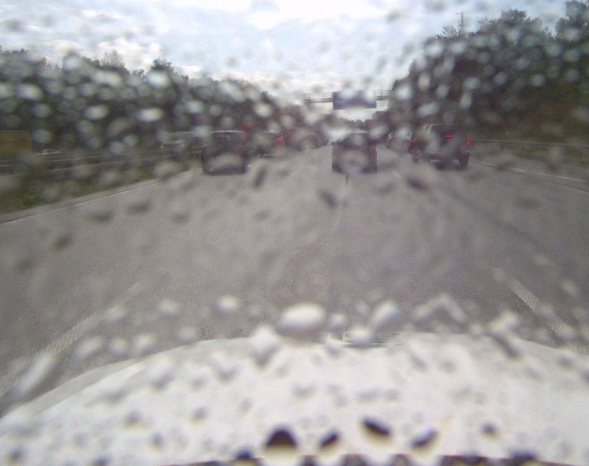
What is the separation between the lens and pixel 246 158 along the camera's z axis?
2099 centimetres

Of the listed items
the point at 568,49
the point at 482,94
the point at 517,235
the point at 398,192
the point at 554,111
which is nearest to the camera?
the point at 517,235

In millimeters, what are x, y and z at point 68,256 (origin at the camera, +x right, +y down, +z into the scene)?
(-2846, 230, 7470)

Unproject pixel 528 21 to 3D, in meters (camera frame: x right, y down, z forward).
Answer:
(23.02, -20.09, 47.77)

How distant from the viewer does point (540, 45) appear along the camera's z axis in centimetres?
4739

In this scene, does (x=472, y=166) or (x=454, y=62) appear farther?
(x=454, y=62)

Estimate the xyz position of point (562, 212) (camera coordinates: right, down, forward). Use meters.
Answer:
(4.82, -0.35, 9.29)

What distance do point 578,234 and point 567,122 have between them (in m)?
37.2

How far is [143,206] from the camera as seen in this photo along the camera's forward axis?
39.6ft

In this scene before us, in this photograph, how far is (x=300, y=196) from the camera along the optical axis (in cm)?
1300

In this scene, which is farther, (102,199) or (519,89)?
(519,89)

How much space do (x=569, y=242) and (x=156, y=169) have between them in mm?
15821

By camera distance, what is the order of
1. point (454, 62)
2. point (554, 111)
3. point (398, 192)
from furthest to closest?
point (454, 62) → point (554, 111) → point (398, 192)

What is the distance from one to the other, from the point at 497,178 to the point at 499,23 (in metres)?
40.1

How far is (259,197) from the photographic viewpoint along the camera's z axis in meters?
13.1

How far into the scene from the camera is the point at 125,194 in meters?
14.6

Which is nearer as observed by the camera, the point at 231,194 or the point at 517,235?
the point at 517,235

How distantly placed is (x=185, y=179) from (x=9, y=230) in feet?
31.1

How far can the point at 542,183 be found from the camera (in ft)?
46.4

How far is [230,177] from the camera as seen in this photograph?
62.5 feet

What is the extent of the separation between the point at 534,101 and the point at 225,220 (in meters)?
45.6

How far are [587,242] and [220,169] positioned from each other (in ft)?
51.8

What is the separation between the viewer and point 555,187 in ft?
43.5
